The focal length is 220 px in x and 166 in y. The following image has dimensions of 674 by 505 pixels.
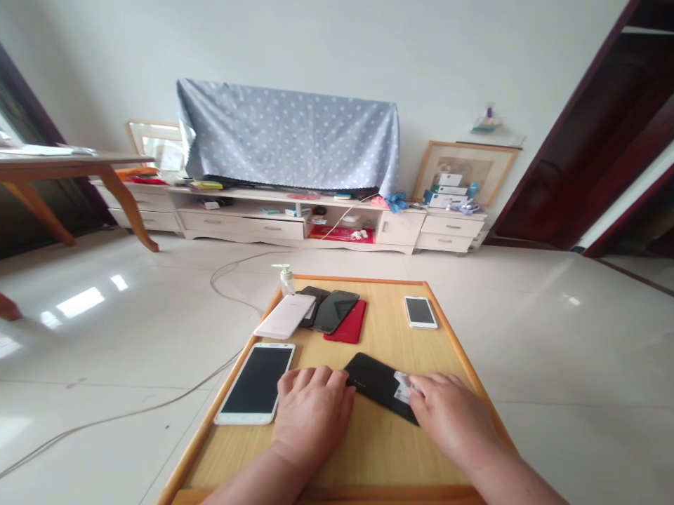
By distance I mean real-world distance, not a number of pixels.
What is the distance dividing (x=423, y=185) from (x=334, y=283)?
168.2 cm

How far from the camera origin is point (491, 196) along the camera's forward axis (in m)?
1.894

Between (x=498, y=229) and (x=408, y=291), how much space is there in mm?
2133

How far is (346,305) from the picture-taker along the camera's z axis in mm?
542

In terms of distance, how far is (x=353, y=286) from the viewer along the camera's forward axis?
64.1 cm

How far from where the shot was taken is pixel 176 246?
216.7 centimetres

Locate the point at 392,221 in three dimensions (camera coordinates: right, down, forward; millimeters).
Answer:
(421, -305, 1656)

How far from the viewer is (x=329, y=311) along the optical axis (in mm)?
525

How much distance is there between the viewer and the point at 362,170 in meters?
1.619

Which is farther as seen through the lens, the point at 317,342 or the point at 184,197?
the point at 184,197

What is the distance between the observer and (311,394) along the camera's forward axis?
30.4 centimetres

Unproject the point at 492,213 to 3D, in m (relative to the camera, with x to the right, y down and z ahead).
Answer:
(1.482, -0.497, 1.985)

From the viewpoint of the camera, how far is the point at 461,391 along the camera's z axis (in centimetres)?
27.6

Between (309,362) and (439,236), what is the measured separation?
1682 mm

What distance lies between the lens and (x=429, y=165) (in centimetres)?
181.2

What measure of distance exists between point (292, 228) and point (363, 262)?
28.36 inches

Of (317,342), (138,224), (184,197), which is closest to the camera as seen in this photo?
(317,342)

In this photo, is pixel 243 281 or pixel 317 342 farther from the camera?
pixel 243 281

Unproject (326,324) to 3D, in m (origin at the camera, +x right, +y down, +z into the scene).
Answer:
(-0.020, 0.209, 0.487)

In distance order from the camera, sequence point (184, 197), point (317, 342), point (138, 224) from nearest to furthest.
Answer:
1. point (317, 342)
2. point (138, 224)
3. point (184, 197)

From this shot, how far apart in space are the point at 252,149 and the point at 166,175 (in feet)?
2.802

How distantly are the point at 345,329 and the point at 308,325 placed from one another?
0.082 metres
